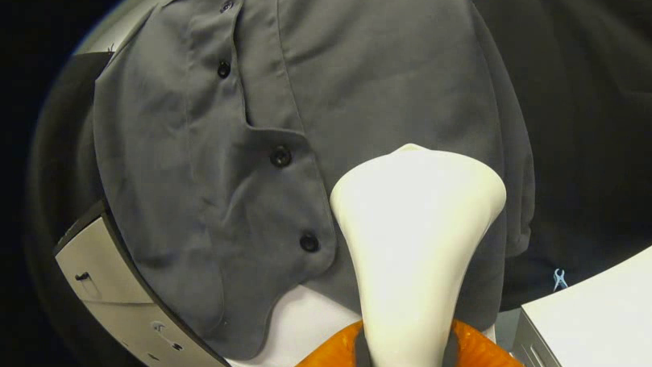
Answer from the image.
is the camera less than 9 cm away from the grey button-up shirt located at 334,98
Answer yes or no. No.
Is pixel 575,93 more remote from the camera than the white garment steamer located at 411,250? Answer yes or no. Yes.
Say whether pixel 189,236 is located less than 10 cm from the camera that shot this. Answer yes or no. No.
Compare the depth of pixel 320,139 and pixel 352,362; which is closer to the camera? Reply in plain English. Pixel 352,362.
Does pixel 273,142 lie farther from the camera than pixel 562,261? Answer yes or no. No.
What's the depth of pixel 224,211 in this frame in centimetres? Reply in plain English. It's 23.1 cm away.
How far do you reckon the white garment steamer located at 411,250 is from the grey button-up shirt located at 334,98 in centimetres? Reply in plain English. Around 14.7 cm, point to point.
